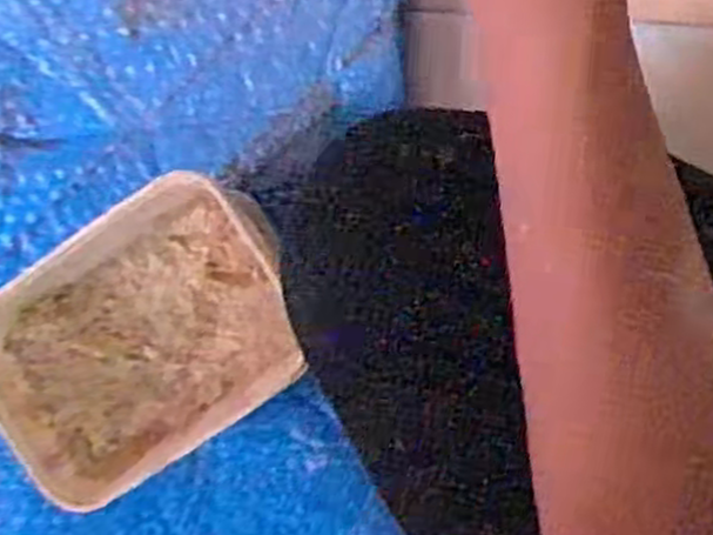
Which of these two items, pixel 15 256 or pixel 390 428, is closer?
pixel 390 428

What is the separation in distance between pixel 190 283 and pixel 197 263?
0.01 m

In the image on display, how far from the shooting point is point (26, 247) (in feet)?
1.90

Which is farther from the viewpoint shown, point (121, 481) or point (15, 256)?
point (15, 256)

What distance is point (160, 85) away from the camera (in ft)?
1.74

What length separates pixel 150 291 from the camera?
0.55m

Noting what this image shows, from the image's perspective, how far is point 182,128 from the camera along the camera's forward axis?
0.54 m

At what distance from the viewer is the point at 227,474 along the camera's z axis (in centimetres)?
56.4

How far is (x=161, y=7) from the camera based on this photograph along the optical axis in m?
0.52

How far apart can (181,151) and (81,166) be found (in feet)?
0.20

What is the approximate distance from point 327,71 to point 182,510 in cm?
27.1

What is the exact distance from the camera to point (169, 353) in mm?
543

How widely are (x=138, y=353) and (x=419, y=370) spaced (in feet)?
0.51

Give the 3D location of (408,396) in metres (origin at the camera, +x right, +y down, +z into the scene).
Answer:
(0.030, 0.070, 0.517)

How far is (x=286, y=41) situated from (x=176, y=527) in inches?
11.51

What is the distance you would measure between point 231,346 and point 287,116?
12.8 centimetres

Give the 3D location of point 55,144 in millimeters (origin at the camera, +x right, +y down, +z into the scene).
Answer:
(-164, -71, 562)

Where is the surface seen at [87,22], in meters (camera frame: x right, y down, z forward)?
(-0.142, -0.134, 0.537)

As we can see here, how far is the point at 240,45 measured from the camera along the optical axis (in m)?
0.51

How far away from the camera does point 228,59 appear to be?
514mm
